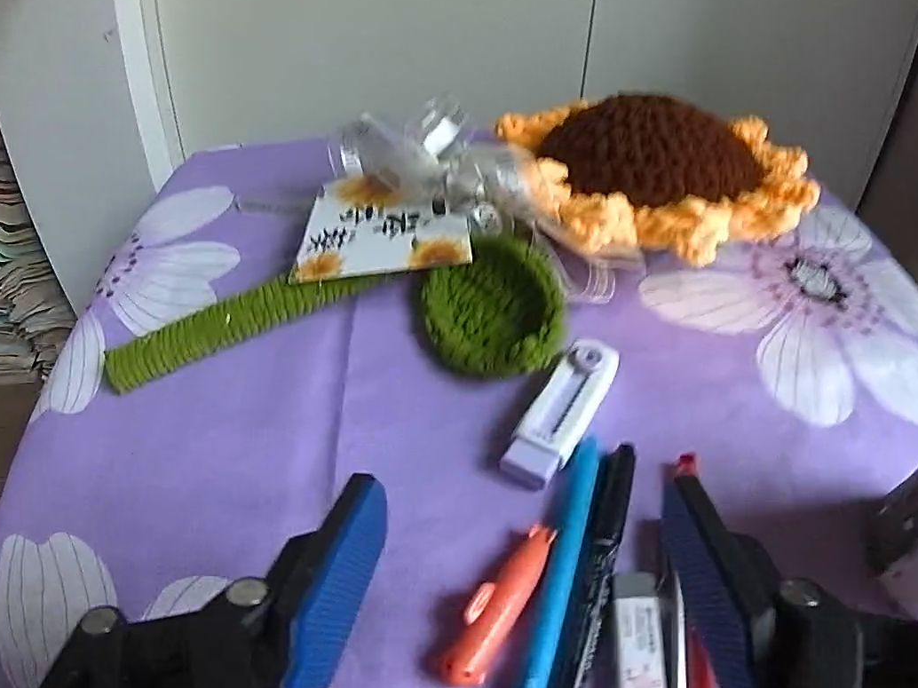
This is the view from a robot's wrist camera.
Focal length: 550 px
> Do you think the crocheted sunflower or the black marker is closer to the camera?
The black marker is nearer.
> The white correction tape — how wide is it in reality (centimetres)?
Around 2.5 centimeters across.
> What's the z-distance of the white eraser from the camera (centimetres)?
About 15.4 centimeters.
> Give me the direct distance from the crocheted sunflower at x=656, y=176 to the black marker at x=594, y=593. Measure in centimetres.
About 20.9 centimeters, straight-line.
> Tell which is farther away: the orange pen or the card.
The card is further away.
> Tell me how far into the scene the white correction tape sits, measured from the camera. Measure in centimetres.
Depth: 22.5 centimeters.
